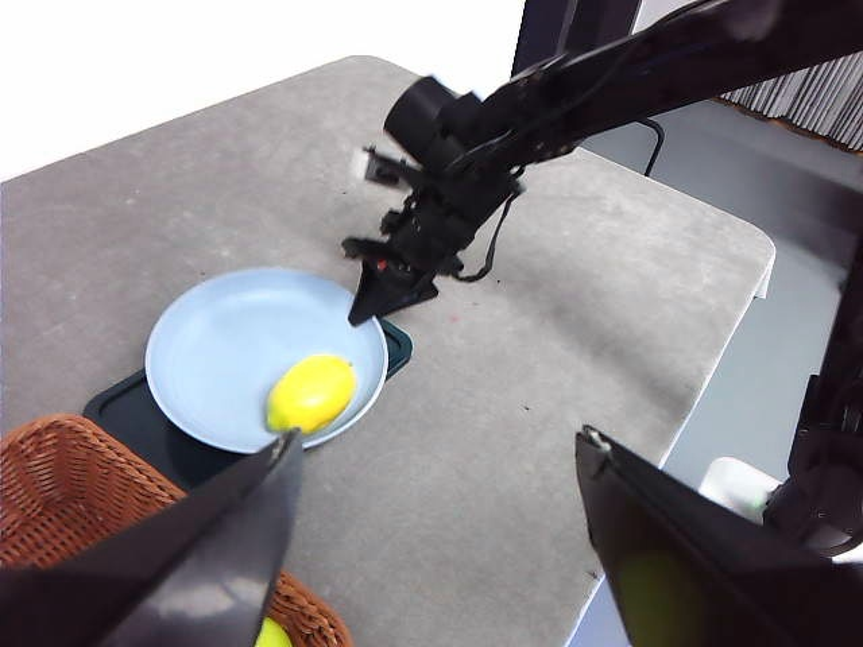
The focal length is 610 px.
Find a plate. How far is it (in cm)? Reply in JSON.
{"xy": [229, 337], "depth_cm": 59.6}
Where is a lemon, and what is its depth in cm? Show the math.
Pixel: (306, 398)
Opposite edges: (275, 430), (344, 362)
Span in pixels = sqrt((344 - 275)^2 + (430 - 362)^2) = 97 px
True span ≈ 8.2 cm
Depth = focal length * true span / span in pixels = 610 * 8.2 / 97 = 51.6 cm
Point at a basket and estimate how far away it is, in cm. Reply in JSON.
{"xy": [73, 485], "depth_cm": 46.3}
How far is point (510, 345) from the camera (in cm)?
65.2
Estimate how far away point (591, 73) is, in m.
0.421
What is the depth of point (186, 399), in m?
0.537
